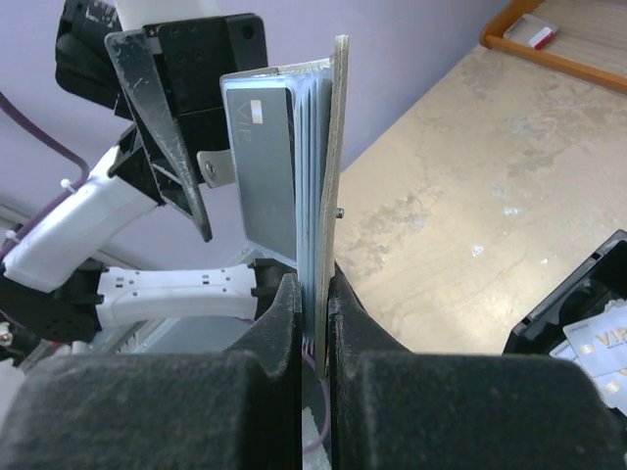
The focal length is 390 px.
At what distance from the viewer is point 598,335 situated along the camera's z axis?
0.378 meters

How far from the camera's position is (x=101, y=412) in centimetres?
3.2

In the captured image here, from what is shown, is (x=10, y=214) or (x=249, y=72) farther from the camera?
(x=10, y=214)

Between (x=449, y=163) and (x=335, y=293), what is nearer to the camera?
(x=335, y=293)

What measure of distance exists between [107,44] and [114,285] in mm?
343

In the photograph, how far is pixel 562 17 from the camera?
619 millimetres

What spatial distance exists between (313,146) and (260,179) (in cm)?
10.2

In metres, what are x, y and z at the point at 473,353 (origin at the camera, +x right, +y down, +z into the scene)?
(0.186, 0.138, 0.464)

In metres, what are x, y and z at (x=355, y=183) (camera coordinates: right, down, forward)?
(0.068, -0.109, 0.743)

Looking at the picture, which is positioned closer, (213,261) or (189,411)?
(189,411)

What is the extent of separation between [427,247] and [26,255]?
0.495 m

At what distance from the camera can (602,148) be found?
0.483 m

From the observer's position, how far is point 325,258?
4.58 inches

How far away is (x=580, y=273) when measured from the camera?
14.19 inches

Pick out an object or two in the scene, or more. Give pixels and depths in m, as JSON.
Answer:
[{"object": "black bin silvery cards", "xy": [598, 343], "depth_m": 0.375}]

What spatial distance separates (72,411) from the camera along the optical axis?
0.032 meters

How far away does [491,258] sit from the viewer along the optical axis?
50.6cm

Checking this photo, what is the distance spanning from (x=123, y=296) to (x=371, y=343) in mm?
463
